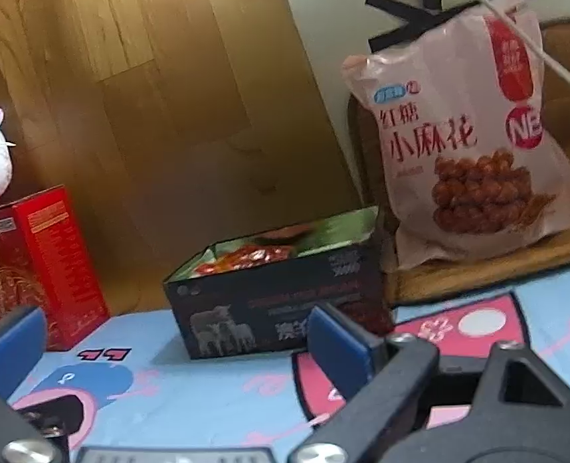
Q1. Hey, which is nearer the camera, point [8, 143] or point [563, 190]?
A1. point [563, 190]

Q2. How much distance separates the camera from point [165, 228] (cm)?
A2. 62.9 centimetres

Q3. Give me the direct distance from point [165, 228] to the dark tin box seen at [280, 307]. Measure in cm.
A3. 26.5 centimetres

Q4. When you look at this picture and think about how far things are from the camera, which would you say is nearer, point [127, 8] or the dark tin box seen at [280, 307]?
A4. the dark tin box seen at [280, 307]

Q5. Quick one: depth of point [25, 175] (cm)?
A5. 63.4 centimetres

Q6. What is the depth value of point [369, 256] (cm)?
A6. 39.2 centimetres

